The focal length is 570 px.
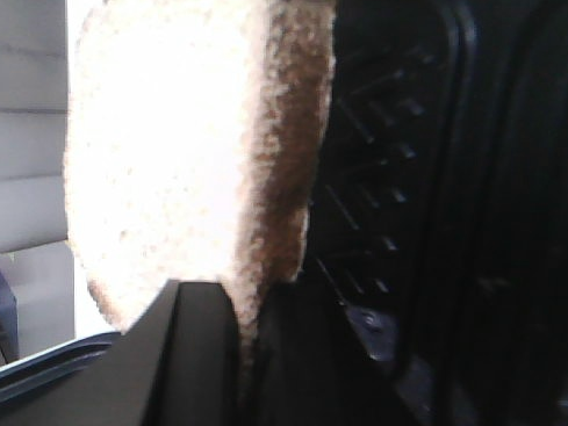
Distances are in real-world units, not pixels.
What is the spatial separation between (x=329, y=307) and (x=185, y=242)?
36 millimetres

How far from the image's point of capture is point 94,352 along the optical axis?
0.730 feet

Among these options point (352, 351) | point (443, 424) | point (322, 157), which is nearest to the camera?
point (352, 351)

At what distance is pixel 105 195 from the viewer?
0.524 feet

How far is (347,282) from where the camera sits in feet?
0.551

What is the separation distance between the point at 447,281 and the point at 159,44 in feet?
0.285

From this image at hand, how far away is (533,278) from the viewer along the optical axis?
12.3cm

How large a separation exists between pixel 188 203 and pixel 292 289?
30mm

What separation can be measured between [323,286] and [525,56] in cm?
6.1

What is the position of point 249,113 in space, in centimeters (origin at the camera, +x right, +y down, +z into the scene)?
(-0.6, -1.8, 10.0)

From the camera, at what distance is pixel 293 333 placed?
0.095m

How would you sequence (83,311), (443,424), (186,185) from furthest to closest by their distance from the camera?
(83,311) → (443,424) → (186,185)

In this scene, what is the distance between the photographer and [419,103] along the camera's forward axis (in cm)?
13.8

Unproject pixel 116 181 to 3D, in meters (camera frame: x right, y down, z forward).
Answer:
(-0.045, -0.008, 0.152)

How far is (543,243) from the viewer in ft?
0.396

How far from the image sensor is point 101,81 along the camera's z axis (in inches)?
6.10

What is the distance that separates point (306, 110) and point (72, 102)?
0.105 metres

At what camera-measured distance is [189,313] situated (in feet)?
0.332

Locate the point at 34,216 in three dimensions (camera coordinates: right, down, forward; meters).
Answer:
(-0.456, 0.006, 1.022)

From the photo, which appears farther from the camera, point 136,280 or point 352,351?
point 136,280

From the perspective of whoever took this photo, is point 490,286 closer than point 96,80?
Yes

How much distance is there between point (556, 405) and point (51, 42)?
1003mm

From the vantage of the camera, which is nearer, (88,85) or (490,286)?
(490,286)
